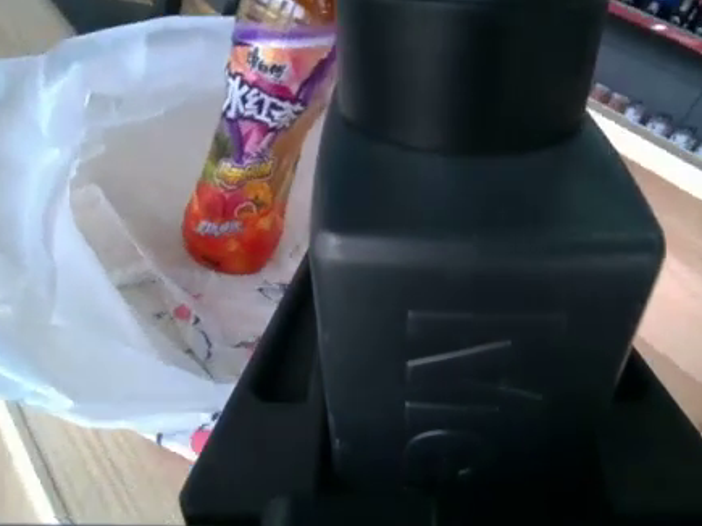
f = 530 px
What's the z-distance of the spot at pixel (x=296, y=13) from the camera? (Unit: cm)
Roughly 27.0 cm.
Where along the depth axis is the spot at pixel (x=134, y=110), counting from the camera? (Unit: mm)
Somewhere near 318 mm.
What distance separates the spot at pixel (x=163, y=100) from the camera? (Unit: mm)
It's roughly 330 mm from the lens.
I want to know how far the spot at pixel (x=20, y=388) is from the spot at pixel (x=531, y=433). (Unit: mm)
Best guess: 154 mm.
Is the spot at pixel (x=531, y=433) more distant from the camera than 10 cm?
No
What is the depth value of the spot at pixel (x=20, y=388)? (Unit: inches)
About 6.3 in.
